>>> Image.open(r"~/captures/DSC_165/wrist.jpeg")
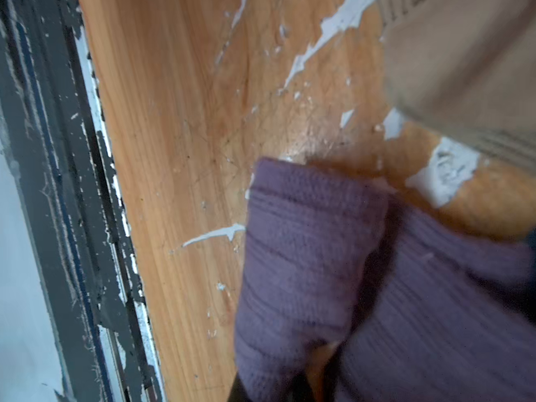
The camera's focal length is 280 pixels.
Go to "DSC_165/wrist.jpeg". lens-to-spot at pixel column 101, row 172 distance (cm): 16.0
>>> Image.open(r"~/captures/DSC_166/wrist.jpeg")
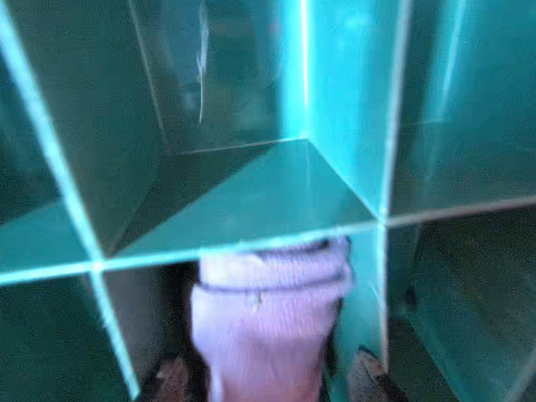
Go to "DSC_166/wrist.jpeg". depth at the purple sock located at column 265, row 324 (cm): 7.8
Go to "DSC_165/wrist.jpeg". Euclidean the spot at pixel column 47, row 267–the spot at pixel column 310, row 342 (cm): 22.2
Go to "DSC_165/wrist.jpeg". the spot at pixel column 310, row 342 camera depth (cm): 7.1
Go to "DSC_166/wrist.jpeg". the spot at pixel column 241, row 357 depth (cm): 8.2
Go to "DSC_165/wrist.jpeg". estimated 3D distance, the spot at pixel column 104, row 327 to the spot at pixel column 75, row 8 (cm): 17.7
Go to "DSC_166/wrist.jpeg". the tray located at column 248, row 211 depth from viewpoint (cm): 7.2
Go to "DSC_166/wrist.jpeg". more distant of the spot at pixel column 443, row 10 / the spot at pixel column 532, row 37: spot at pixel column 443, row 10
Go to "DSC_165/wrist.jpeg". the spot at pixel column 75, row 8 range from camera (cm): 14.9
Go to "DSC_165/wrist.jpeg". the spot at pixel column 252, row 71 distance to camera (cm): 9.9
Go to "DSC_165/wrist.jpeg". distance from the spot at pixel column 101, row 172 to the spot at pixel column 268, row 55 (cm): 11.9
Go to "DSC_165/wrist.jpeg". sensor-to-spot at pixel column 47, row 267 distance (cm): 20.6
